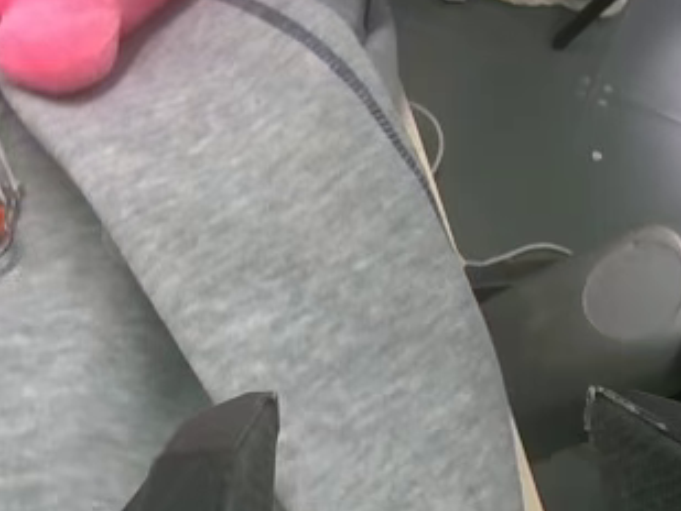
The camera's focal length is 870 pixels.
Distance from camera to the surface at (23,408): does it exceed 10 centimetres?
(A) No
(B) Yes
(B) Yes
Estimate the camera's range to the surface at (195,164).
(A) 19.9 centimetres
(B) 13.3 centimetres
(A) 19.9 centimetres
What's nearer the camera in this picture, the surface at (84,183) or the surface at (629,249)?
(A) the surface at (629,249)
(B) the surface at (84,183)
(B) the surface at (84,183)
